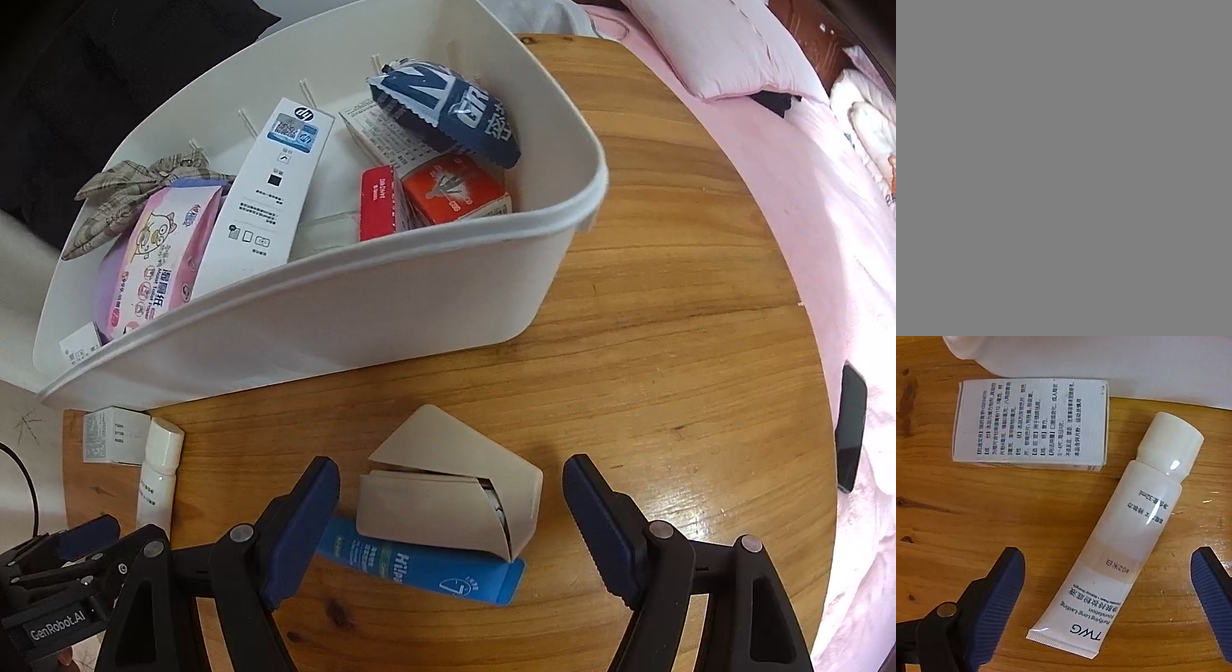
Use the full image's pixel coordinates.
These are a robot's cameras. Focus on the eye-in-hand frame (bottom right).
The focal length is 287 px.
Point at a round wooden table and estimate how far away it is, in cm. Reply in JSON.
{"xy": [920, 539], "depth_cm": 12.8}
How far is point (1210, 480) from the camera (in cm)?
14.7
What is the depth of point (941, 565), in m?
0.13
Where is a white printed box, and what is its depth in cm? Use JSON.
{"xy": [1031, 425], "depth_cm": 12.7}
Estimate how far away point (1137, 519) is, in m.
0.13
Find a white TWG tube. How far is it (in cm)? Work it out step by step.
Location: (1124, 534)
Edges: (1096, 524), (1149, 555)
Size in the image = sqrt((1149 - 1096)^2 + (555 - 524)^2) = 61 px
Physical size ≈ 2.9 cm
Distance = focal length * physical size / size in the image = 287 * 2.9 / 61 = 13.6 cm
